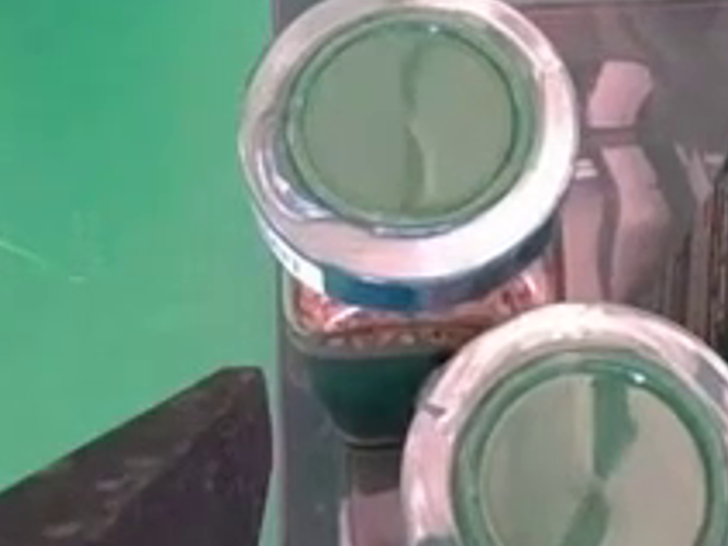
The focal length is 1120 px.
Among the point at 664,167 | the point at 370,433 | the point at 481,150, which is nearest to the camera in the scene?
the point at 481,150

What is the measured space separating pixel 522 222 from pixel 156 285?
13.8 cm

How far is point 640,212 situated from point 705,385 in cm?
13.1

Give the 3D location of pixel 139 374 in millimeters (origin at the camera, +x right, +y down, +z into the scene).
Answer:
(-48, 22, 255)

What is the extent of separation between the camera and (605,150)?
26.4 cm

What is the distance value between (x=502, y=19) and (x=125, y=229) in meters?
0.14

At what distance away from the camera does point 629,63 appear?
0.887ft

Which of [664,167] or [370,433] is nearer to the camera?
[370,433]

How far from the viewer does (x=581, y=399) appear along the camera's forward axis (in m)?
0.13

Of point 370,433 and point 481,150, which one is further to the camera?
point 370,433

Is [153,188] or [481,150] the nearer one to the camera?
[481,150]

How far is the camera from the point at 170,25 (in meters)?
0.28

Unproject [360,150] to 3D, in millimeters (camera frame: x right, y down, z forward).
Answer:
(0, -16, 145)

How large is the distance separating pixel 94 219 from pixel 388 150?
0.14 metres

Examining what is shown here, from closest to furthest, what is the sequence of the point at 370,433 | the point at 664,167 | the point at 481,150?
the point at 481,150 < the point at 370,433 < the point at 664,167

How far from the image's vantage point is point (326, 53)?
151mm

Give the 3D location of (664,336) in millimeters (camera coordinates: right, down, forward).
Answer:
(37, 8, 135)

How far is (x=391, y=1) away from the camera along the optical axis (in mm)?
153

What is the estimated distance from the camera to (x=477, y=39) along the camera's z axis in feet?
0.49

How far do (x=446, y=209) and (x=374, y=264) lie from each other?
0.01m

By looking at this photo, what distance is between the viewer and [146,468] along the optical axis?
3.25 inches

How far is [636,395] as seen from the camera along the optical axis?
13.3 cm

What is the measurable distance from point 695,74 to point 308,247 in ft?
0.53
